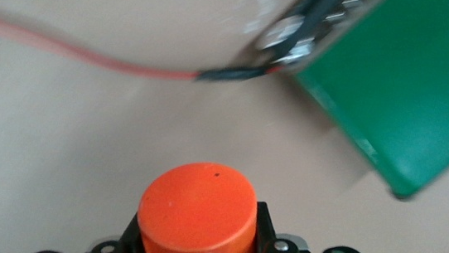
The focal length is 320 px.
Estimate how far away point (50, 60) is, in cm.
24.8
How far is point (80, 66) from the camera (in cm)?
25.4
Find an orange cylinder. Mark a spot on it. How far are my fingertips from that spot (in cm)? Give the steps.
Where the fingertips would meet: at (204, 218), depth ≈ 16.4 cm
Orange cylinder: at (197, 213), depth ≈ 12.1 cm
Forward = object depth - fingertip depth = 12.1 - 16.4 = -4.3 cm
Right of the fingertips ≈ 0.0 cm
Down from the fingertips ≈ -1.8 cm
Total distance = sqrt(forward^2 + right^2 + down^2) = sqrt((-4.3)^2 + 0.0^2 + (-1.8)^2) = 4.7 cm
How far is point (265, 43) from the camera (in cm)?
21.0
